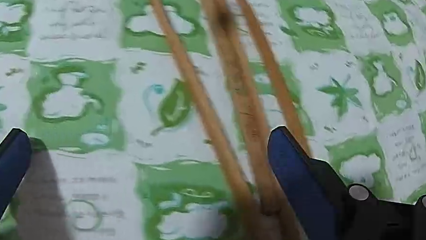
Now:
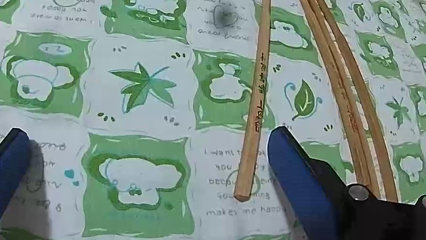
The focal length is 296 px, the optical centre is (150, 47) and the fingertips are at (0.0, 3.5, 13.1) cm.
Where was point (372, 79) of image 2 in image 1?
[297, 58]
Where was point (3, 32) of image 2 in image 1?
out of view
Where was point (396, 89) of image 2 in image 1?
[339, 65]
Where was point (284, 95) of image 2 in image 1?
[143, 102]
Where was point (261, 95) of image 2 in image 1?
[110, 107]
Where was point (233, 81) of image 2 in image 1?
[73, 93]
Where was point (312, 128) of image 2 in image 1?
[183, 142]
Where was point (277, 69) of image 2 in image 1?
[139, 69]
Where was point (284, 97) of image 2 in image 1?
[143, 105]
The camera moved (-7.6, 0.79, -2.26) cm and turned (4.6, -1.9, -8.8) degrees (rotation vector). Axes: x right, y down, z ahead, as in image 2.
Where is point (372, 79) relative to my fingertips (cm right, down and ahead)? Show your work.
In image 1: (297, 58)
Lens distortion: too large to triangulate
Estimated depth: about 16.8 cm
Right of the camera: about 16.0 cm
Down from the camera: about 2.3 cm
From the fingertips = (right, down, depth) - fingertips = (16.0, 2.3, 16.8) - (0.0, 3.5, 13.1) = (16.0, -1.2, 3.7) cm
Would closing now pinch that exact spot? no
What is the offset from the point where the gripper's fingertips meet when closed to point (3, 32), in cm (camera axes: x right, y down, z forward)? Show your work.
In image 1: out of view, so can't triangulate
Estimated depth: about 14.0 cm
Right of the camera: about -7.6 cm
Down from the camera: about -0.8 cm
From the fingertips = (right, down, depth) - fingertips = (-7.6, -0.8, 14.0) - (0.0, 3.5, 13.1) = (-7.6, -4.3, 0.9) cm
Would closing now pinch that exact spot? no
